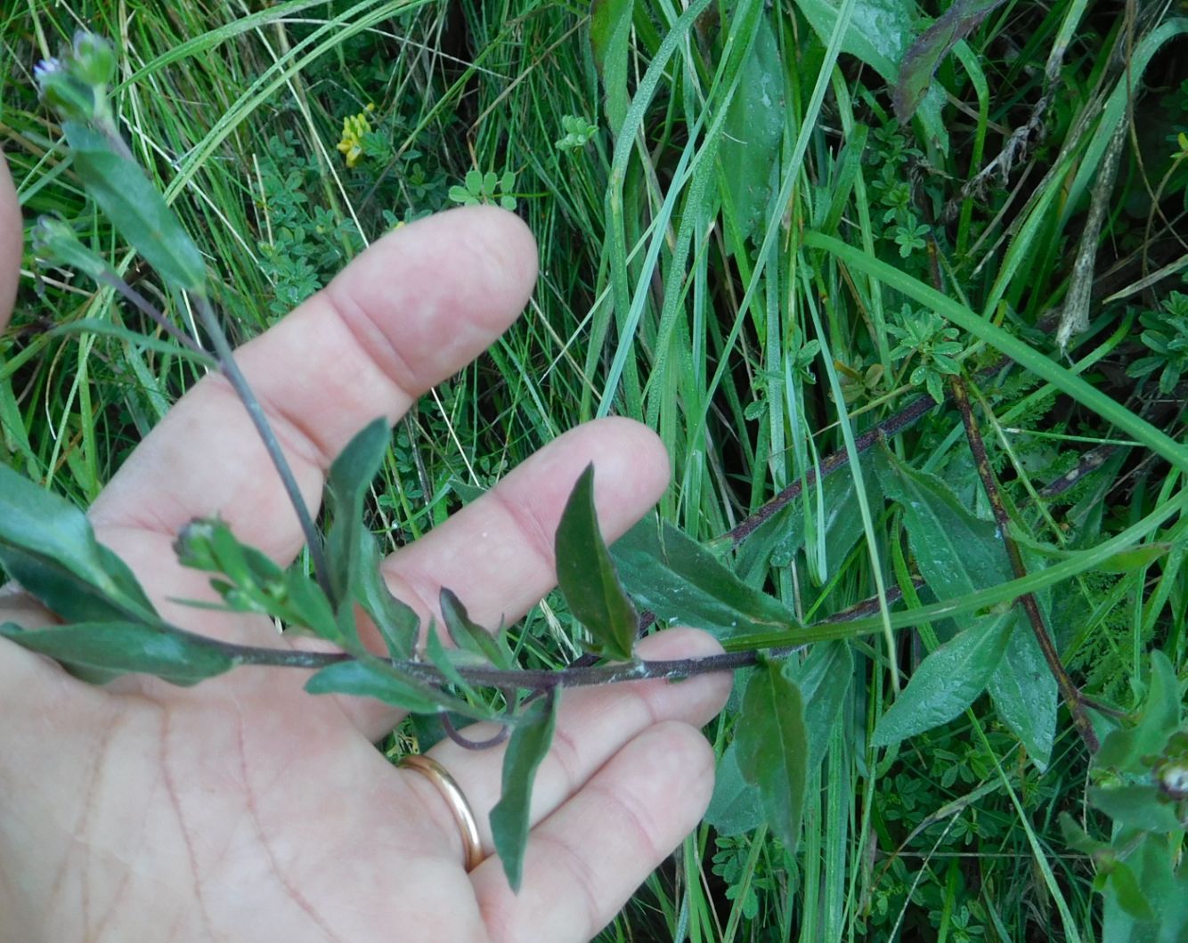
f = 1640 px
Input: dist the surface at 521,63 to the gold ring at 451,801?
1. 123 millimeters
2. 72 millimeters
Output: 1. 123 millimeters
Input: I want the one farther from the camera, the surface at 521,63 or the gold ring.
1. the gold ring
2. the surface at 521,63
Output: 2. the surface at 521,63
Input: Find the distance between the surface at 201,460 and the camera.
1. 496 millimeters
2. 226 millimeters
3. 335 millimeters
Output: 2. 226 millimeters
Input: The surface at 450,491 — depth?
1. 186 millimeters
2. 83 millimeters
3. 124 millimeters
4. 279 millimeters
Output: 4. 279 millimeters
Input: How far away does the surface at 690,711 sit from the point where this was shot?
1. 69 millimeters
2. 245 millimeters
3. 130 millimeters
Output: 2. 245 millimeters
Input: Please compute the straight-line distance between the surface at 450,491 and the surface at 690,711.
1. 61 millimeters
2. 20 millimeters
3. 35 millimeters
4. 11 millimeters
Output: 1. 61 millimeters
